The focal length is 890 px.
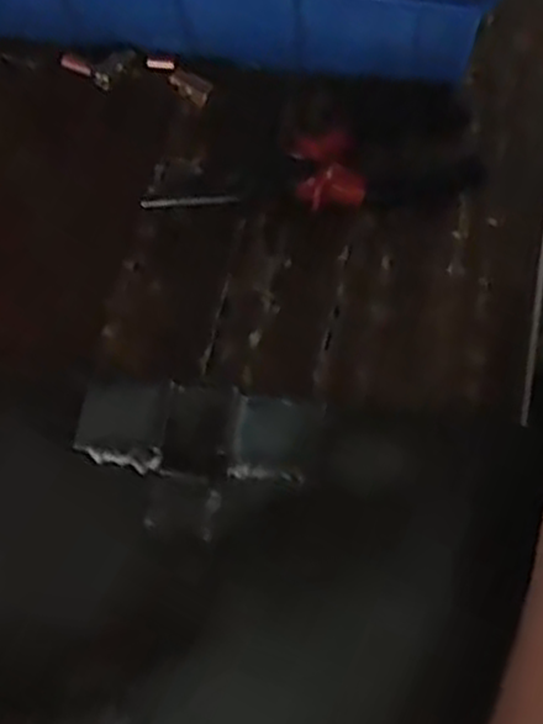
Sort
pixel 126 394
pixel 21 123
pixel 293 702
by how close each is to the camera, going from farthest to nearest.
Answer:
1. pixel 21 123
2. pixel 126 394
3. pixel 293 702

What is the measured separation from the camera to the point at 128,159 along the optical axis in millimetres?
434

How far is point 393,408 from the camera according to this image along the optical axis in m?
0.39

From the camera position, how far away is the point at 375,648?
1.144ft

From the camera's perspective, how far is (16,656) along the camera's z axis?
0.36m

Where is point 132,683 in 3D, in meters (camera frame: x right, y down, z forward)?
(-0.051, 0.121, 0.356)

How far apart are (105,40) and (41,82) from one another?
4.1cm

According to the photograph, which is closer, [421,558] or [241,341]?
[421,558]

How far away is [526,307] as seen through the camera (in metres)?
0.41

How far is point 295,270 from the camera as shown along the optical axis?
0.41 m

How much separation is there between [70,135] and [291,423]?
0.18 metres

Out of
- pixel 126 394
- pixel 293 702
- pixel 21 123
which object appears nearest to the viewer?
pixel 293 702

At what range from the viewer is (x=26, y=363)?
0.40 metres

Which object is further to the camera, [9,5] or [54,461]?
[9,5]

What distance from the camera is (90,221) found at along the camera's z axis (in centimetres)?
42.6

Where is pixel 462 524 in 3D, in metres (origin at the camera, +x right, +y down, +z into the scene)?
(0.078, 0.066, 0.363)

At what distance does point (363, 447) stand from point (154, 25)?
8.73 inches

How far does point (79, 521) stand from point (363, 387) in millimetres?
130

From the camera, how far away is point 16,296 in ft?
1.38

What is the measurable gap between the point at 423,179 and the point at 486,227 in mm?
39

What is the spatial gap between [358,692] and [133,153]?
0.26 m

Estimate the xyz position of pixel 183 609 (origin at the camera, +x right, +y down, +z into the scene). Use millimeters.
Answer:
(-33, 96, 363)
